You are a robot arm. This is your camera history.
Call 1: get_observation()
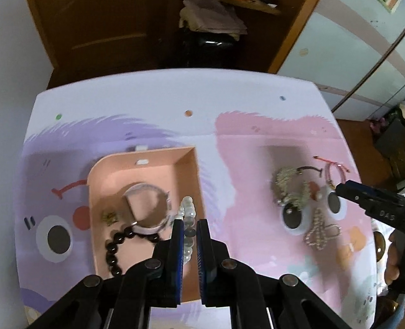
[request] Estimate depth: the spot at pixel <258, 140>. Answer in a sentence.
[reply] It's about 32.2 cm away.
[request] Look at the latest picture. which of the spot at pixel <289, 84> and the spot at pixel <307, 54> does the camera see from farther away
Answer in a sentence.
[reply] The spot at pixel <307, 54> is further away.
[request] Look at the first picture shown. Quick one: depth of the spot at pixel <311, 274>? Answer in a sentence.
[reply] Its depth is about 24.6 cm.
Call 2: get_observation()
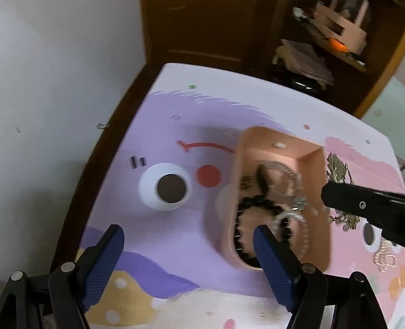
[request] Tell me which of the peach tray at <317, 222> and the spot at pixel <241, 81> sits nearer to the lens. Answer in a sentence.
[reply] The peach tray at <317, 222> is closer to the camera.
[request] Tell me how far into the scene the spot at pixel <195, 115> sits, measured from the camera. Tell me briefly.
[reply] Looks like 31.4 cm.
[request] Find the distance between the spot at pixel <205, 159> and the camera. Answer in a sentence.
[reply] It's about 27.3 cm away.
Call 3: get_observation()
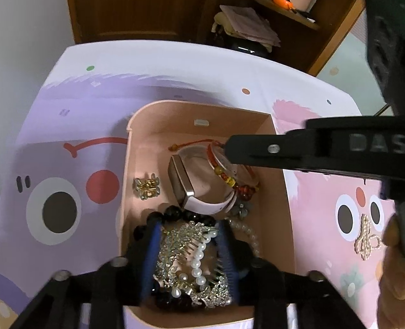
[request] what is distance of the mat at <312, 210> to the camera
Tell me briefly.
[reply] Maybe 20.8 cm.
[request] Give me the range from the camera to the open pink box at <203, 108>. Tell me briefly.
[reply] Maybe 17.4 cm.
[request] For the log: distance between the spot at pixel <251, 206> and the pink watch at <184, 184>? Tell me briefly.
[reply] ~7.5 cm
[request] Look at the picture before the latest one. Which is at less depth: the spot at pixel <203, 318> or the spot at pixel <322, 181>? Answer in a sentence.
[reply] Pretty sure it's the spot at pixel <203, 318>.
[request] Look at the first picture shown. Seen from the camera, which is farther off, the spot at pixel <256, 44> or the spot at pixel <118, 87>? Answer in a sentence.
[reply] The spot at pixel <256, 44> is further.
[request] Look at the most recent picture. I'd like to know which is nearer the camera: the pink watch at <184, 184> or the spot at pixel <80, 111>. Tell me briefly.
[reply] Going with the pink watch at <184, 184>.
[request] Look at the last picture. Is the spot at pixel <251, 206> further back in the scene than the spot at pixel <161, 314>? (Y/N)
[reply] Y.
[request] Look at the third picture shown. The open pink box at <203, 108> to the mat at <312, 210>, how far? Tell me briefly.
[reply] Estimated: 17.3 cm.
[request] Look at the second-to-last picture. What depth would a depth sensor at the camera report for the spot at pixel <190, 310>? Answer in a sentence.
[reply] That's 17.0 cm.
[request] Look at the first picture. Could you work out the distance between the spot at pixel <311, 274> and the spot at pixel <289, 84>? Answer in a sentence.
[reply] It comes to 40.0 cm.
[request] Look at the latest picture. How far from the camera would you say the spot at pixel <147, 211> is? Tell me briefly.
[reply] 16.3 cm, roughly.
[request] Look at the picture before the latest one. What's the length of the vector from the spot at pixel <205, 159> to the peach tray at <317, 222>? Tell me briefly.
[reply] Estimated: 17.6 cm.
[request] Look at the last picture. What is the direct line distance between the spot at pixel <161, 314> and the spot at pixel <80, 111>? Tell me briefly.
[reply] Estimated: 22.5 cm.
